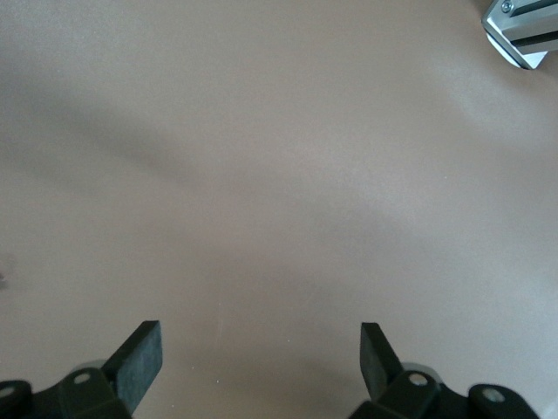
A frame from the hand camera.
Between pixel (520, 158) and pixel (51, 173), the one that lies farther from the camera is pixel (520, 158).
Between pixel (362, 130) and pixel (128, 25), the one that lies farther from the camera is pixel (362, 130).
Between pixel (44, 72) and pixel (368, 92), the one that lies farther from the camera is pixel (368, 92).
Along the camera's viewing axis, pixel (469, 64) is 34.0 centimetres out.
A straight line from pixel (362, 130) to pixel (469, 64) would be 12.9 centimetres long.
Pixel (44, 72) and pixel (368, 92) are 28.3 centimetres apart.
